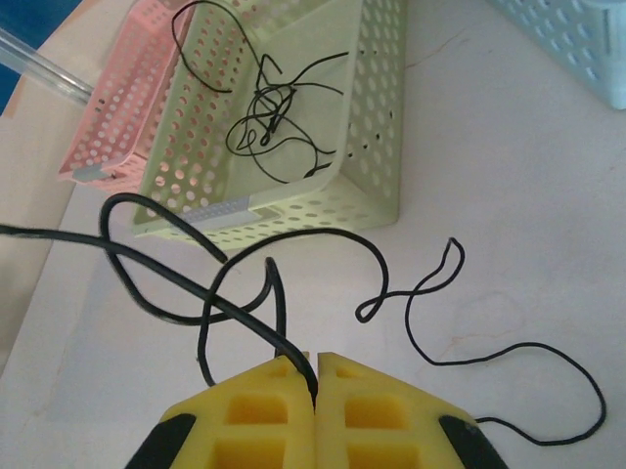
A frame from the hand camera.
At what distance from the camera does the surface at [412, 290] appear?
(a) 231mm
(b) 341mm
(a) 231mm

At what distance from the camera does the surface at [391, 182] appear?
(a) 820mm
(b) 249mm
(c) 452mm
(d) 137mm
(b) 249mm

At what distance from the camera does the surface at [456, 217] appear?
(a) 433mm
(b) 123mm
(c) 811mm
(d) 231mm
(d) 231mm

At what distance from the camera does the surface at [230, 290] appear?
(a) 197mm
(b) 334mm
(b) 334mm

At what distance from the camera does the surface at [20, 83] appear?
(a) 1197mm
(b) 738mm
(b) 738mm

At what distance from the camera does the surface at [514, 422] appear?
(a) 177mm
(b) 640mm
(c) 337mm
(a) 177mm

